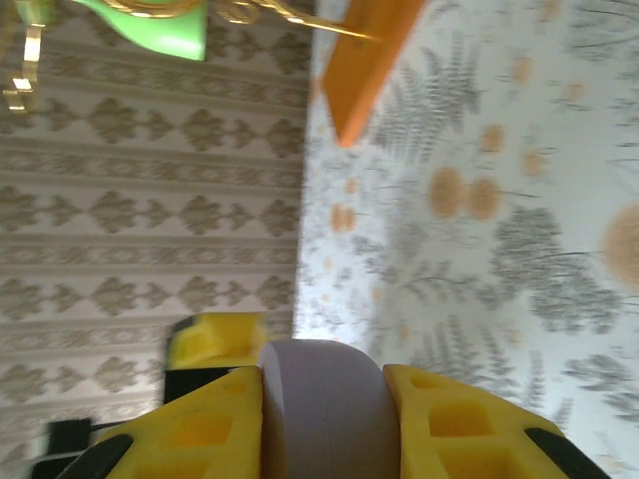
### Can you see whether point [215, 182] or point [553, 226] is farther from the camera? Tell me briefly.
Point [215, 182], I'd say.

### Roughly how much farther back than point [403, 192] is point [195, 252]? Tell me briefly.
I'd say 31.9 cm.

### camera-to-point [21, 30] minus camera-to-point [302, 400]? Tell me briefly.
Point [21, 30] is 46.6 cm farther back.

